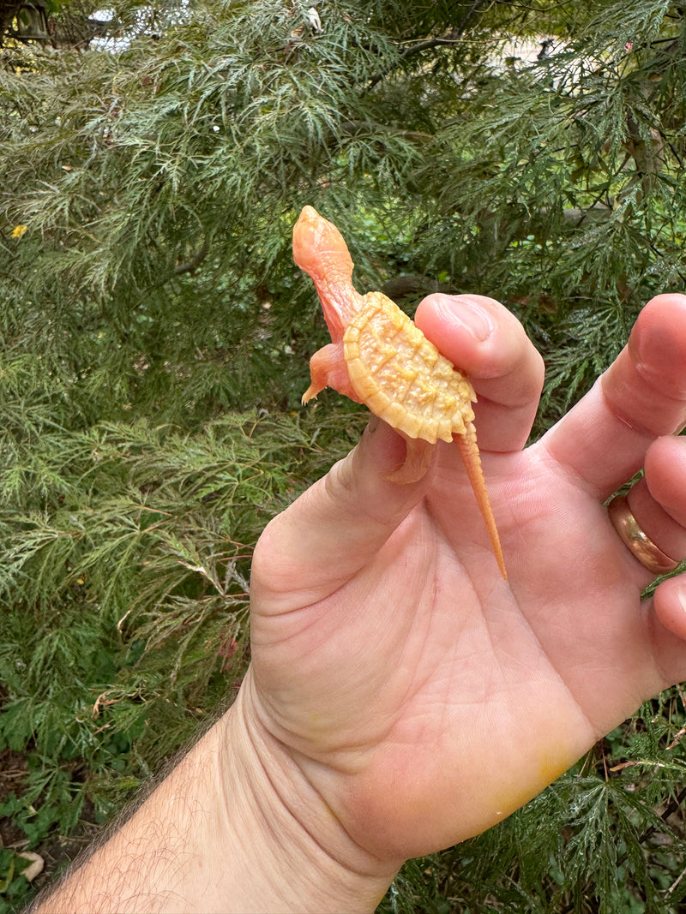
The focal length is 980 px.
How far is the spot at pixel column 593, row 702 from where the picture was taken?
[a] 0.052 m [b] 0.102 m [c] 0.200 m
[c] 0.200 m
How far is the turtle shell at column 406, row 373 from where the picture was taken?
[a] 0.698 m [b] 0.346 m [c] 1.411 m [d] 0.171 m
[d] 0.171 m
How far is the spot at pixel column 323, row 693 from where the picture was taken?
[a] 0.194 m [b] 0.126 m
[a] 0.194 m
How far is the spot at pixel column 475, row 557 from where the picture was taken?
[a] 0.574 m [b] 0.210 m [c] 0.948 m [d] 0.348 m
[b] 0.210 m
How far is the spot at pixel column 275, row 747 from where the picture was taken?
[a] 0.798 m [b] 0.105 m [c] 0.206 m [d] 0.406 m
[c] 0.206 m
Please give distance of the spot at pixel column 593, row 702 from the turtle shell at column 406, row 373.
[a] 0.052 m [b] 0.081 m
[b] 0.081 m
